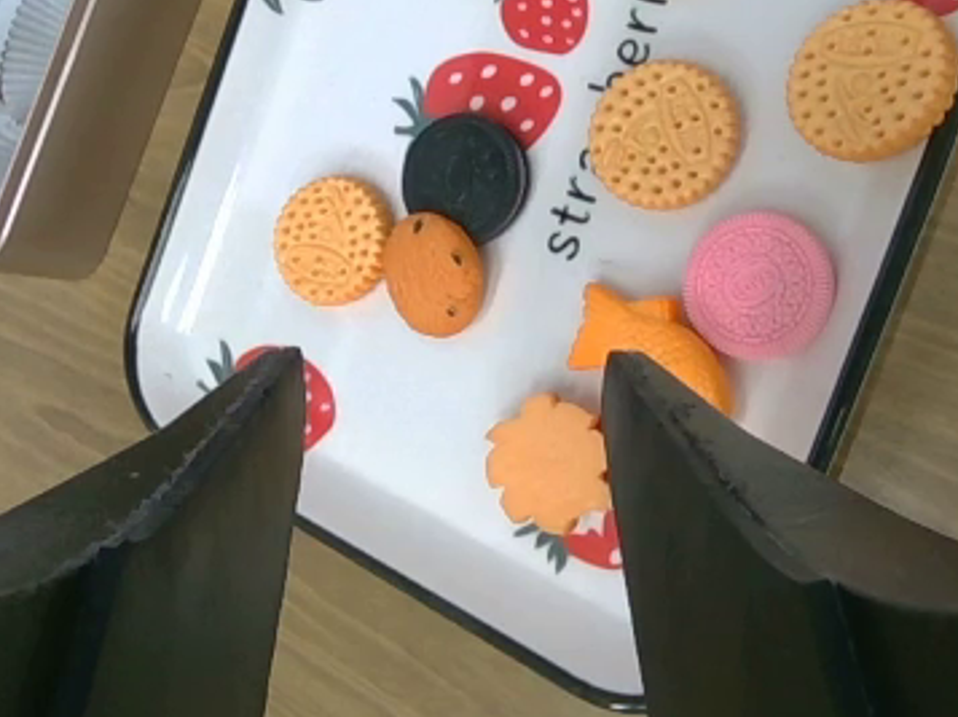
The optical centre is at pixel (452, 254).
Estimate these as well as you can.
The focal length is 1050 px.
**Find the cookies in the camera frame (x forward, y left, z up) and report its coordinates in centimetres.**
32.5, -6.6, 3.6

